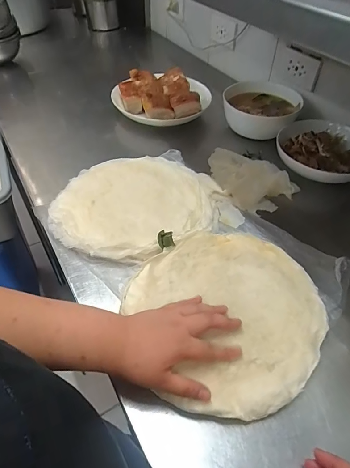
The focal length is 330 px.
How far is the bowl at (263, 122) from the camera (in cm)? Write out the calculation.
Opposite edges: (223, 104), (303, 104)
Actual size ≈ 19.6 cm
Size in the image = 303 − 223 = 80 px
Distance from the camera = focal length × actual size / size in the image = 330 × 19.6 / 80 = 80.9 cm
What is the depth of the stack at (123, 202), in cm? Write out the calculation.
Opposite edges: (48, 211), (217, 211)
Actual size ≈ 31.5 cm
Size in the image = 217 − 48 = 169 px
Distance from the camera = focal length × actual size / size in the image = 330 × 31.5 / 169 = 61.5 cm
